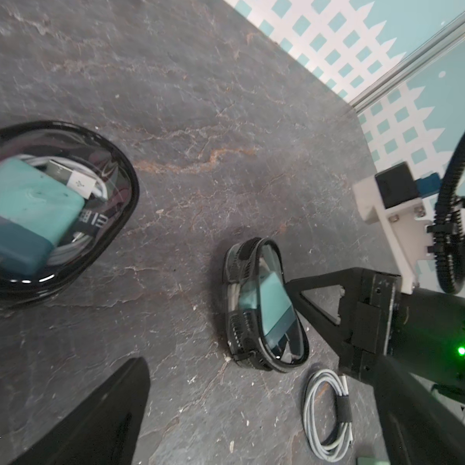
Q1. Distance and direction, both horizontal and vertical, from the gripper's aim to the packed teal adapter at pixel column 11, row 217? Answer in a sentence.
A1. To aim the arm at the packed teal adapter at pixel column 11, row 217, jog it 4.7 inches to the left and 1.4 inches up.

Q2. how far forward must the claw go to be level with the packed teal adapter at pixel column 11, row 217
Answer in a sentence.
A2. Moving straight along its axis, the tool tip reaches the level of the packed teal adapter at pixel column 11, row 217 after 2.0 inches.

